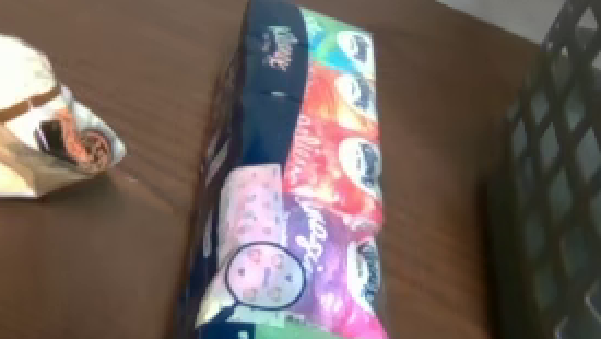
(1) Seen from the camera, which is farther off, the spot at pixel (239, 191) or the spot at pixel (191, 213)?
Solution: The spot at pixel (191, 213)
(2) Compare the depth of the spot at pixel (379, 213) and the spot at pixel (394, 121). Which is farther?
Solution: The spot at pixel (394, 121)
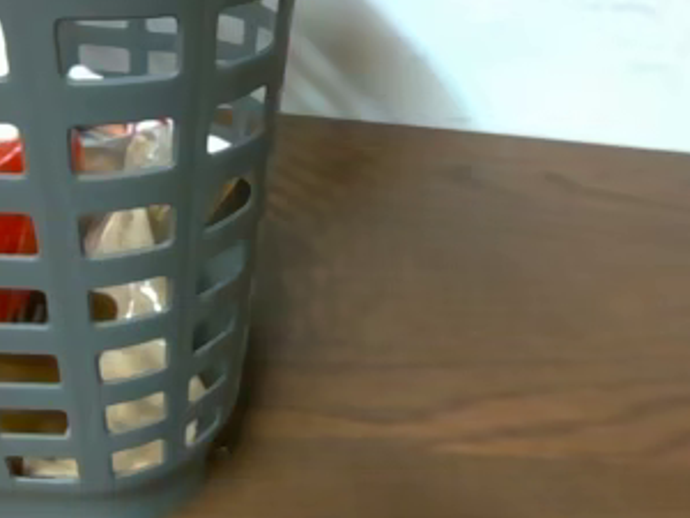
(3) Seen from the camera, which is farther off, the spot at pixel (456, 282) or the spot at pixel (587, 493)?
Solution: The spot at pixel (456, 282)
(4) Compare the depth of the spot at pixel (26, 166) and the spot at pixel (334, 261). Which is farther?
Solution: The spot at pixel (334, 261)
